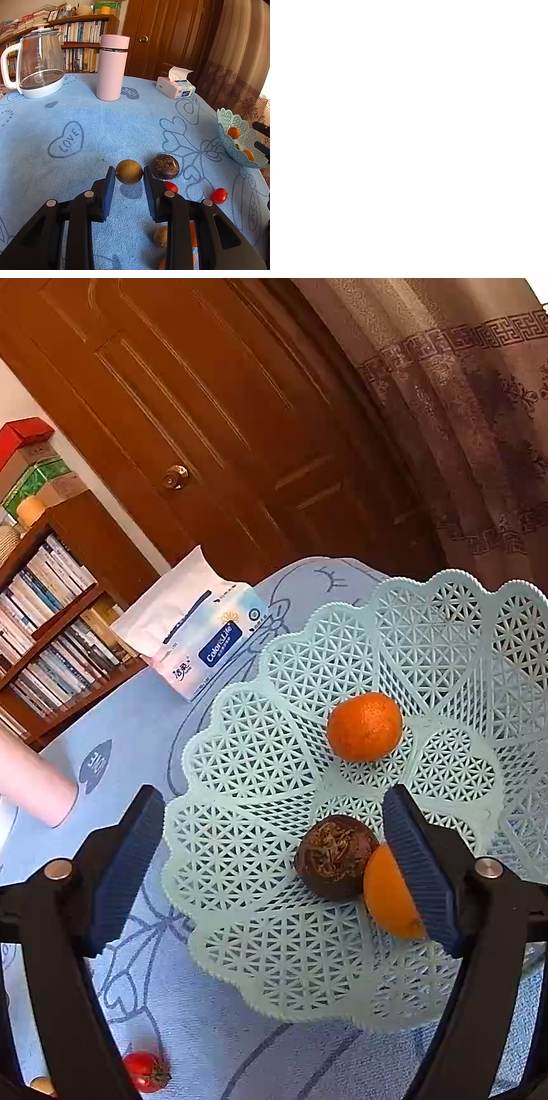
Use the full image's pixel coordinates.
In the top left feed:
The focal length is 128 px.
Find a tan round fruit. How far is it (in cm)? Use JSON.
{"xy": [129, 173], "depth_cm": 11.8}
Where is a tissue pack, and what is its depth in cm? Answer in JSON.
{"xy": [176, 87], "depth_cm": 36.2}
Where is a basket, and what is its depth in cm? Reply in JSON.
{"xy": [232, 122], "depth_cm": 31.3}
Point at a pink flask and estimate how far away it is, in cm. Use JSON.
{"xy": [112, 68], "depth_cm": 25.3}
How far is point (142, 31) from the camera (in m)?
0.84
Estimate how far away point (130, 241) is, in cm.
10.7
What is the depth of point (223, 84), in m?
0.67
